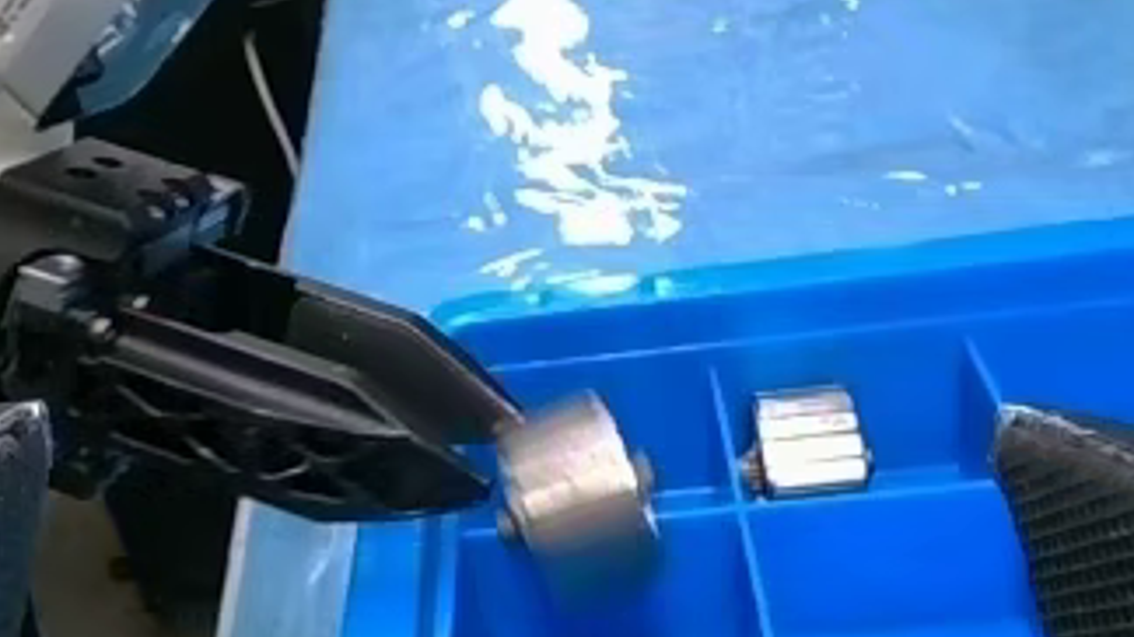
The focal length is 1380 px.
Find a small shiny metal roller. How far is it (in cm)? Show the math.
Location: (575, 488)
Edges: (542, 412), (607, 586)
Size in pixels = √((607 - 542)² + (586 - 412)²) = 186 px
Real size ≈ 3.2 cm
Depth = focal length × real size / size in pixels = 1380 × 3.2 / 186 = 23.7 cm
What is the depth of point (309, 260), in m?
0.461
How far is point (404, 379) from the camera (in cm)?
25.7
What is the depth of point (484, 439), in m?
0.254
